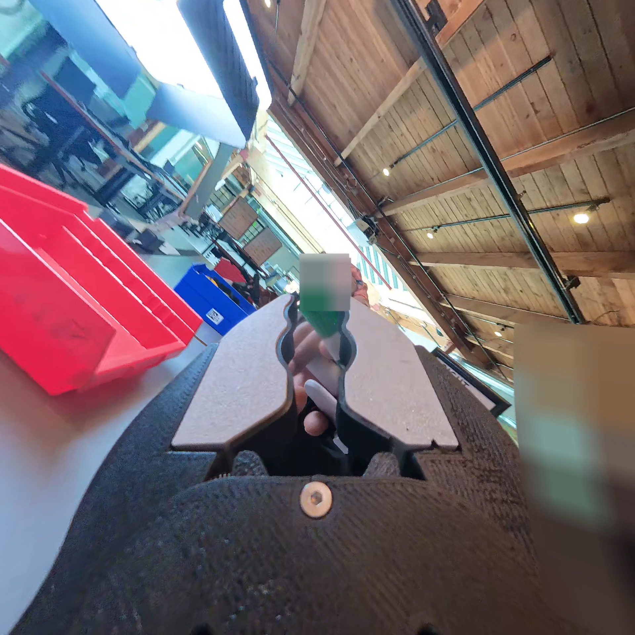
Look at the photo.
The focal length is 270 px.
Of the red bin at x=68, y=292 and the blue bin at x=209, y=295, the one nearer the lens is the red bin.
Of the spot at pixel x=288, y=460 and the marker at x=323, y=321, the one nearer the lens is the marker at x=323, y=321.
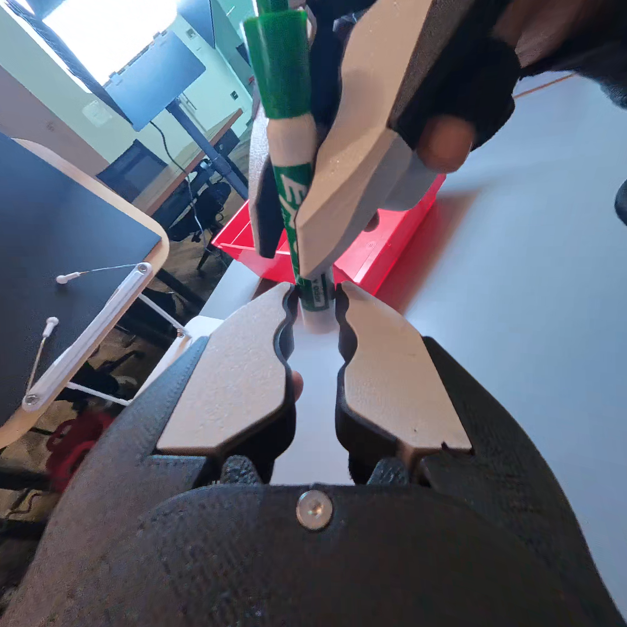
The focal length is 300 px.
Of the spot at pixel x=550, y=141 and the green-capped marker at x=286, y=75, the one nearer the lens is the green-capped marker at x=286, y=75.
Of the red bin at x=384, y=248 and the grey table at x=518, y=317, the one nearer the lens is the grey table.
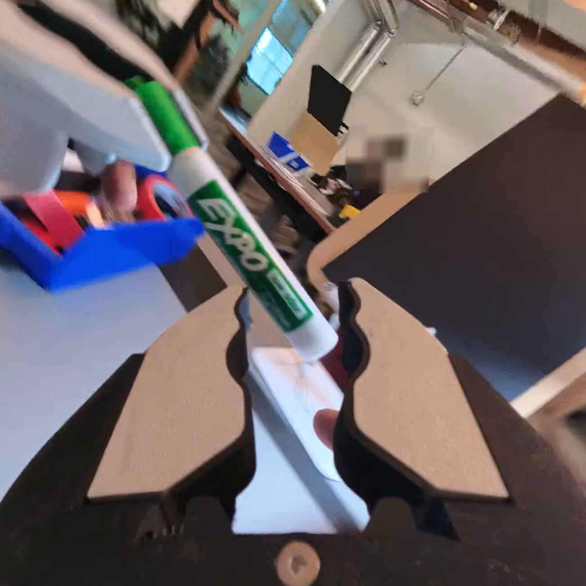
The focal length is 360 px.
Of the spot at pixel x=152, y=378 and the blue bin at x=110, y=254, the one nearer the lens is the spot at pixel x=152, y=378.
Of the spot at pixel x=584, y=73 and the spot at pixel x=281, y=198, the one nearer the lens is the spot at pixel x=281, y=198.
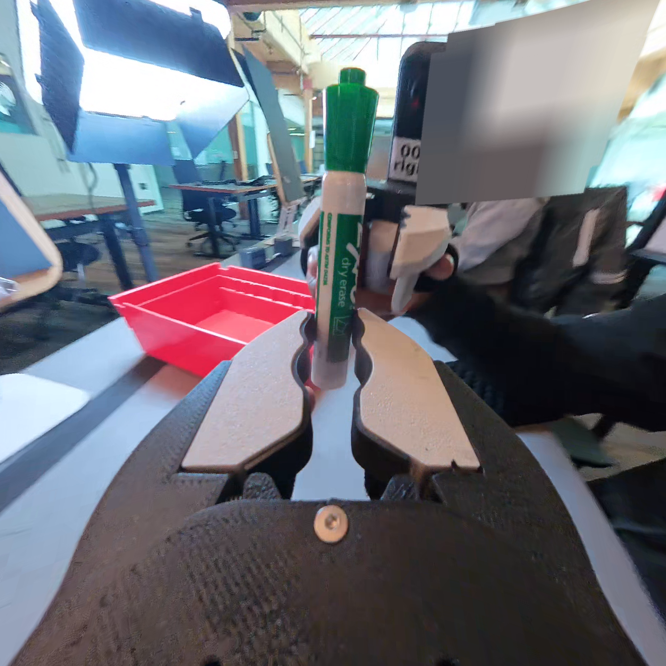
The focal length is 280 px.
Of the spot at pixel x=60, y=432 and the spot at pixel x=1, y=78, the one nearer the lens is the spot at pixel x=60, y=432.
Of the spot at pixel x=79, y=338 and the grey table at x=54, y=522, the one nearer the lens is the grey table at x=54, y=522.
